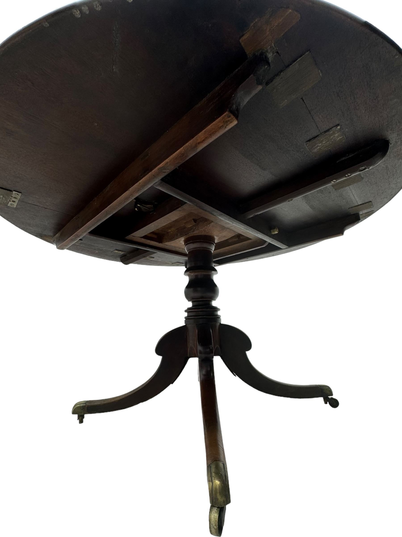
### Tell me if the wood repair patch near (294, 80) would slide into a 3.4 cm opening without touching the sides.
No

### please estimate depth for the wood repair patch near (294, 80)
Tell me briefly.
I'd say 69.7 cm.

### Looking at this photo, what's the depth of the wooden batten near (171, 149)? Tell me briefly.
Roughly 78.3 cm from the viewpoint.

